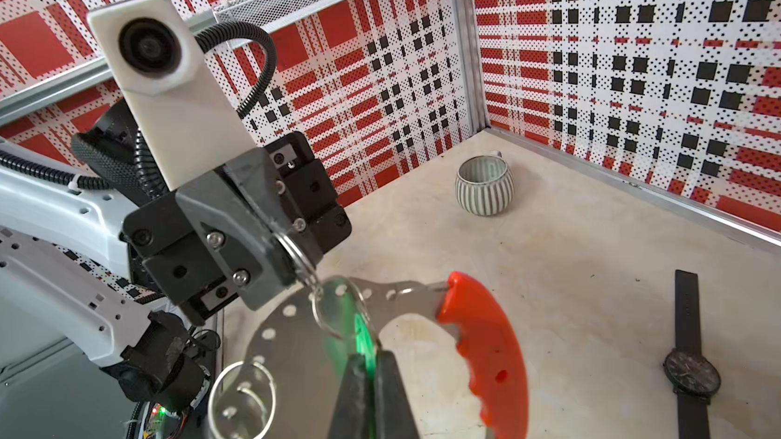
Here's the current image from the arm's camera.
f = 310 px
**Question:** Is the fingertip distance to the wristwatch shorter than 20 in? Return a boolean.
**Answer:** True

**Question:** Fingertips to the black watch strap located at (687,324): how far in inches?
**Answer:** 17.7 in

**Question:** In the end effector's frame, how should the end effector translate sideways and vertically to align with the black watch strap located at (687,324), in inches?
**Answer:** Right: 14.1 in / down: 7.3 in

